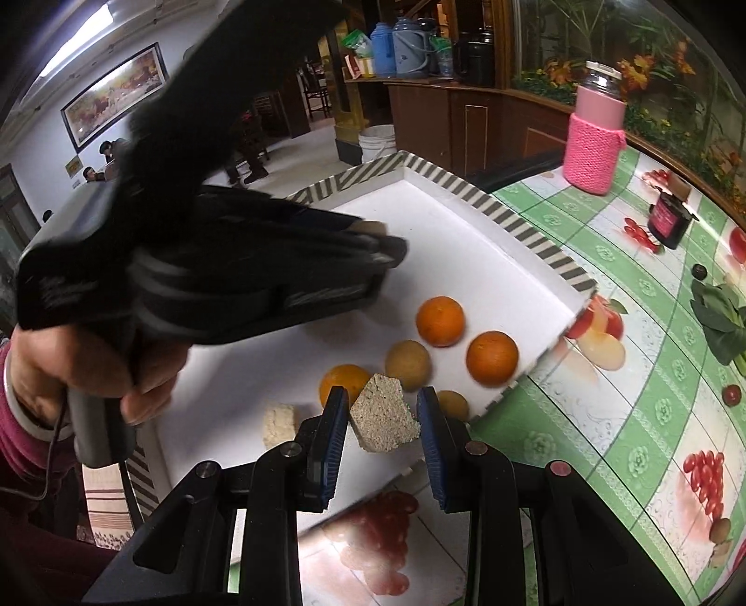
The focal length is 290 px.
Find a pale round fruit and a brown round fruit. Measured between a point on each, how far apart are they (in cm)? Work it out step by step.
Pale round fruit: at (408, 358), depth ~ 15.5 cm
Brown round fruit: at (493, 352), depth ~ 14.5 cm
Gap in the image plane ~ 4.6 cm
Depth gap = 15.5 - 14.5 = 1.0 cm
Straight-line distance = sqrt(gap in the image plane**2 + depth gap**2) = sqrt(4.6**2 + 1.0**2) = 4.7 cm
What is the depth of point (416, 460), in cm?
14.2
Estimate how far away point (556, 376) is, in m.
0.16
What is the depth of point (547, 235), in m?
0.24
